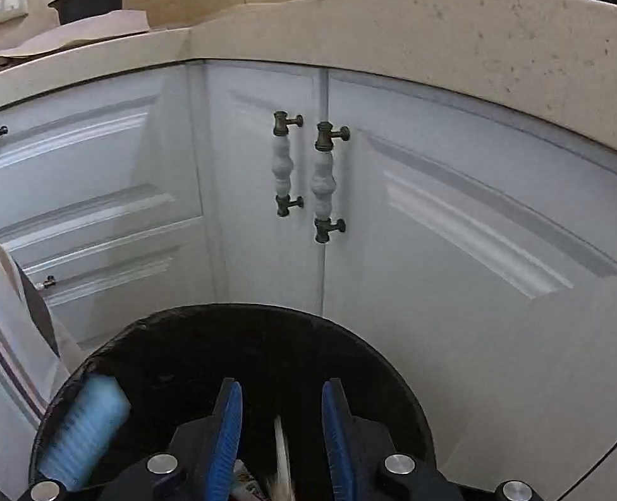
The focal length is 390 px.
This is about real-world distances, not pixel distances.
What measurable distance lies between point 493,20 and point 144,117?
623mm

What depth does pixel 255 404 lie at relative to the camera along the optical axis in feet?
1.15

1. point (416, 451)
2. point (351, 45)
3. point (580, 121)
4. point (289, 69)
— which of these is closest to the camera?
point (580, 121)

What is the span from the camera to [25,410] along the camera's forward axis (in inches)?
10.14

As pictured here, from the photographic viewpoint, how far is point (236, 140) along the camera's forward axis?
23.07 inches

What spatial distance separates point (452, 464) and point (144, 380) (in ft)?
0.94

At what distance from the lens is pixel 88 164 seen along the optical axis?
61.0cm

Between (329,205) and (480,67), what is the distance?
0.21 meters

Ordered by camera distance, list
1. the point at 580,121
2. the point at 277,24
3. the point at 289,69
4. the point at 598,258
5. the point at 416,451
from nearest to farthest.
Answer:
the point at 580,121 → the point at 598,258 → the point at 416,451 → the point at 277,24 → the point at 289,69

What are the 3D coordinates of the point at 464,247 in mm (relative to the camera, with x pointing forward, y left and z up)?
(251, -106, 4)

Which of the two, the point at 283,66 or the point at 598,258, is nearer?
the point at 598,258

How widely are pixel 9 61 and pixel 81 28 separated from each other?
0.17 metres

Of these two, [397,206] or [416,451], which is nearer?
[416,451]

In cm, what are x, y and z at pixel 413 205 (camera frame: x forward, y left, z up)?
(28.8, -8.0, 3.5)

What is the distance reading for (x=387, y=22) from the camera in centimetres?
20.9

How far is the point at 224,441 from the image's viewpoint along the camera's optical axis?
0.09 meters

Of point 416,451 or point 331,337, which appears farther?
point 331,337

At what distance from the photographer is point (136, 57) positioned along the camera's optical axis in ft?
1.82

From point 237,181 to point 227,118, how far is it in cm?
10.5

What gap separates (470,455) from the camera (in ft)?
0.90

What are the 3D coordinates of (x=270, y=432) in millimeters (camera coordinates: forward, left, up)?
(356, 37, -180)

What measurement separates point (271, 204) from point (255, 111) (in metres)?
0.13

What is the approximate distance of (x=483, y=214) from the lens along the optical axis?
230 millimetres
